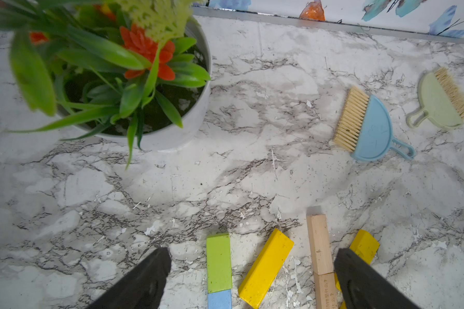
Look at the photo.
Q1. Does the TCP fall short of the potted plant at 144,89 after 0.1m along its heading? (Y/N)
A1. N.

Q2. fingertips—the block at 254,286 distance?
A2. The block at 254,286 is 0.166m away.

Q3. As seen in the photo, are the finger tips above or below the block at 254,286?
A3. In the photo, the finger tips are above the block at 254,286.

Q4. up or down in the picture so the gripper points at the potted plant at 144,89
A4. Go up to aim at the potted plant at 144,89.

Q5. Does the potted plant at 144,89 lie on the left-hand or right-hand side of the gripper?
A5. Left.

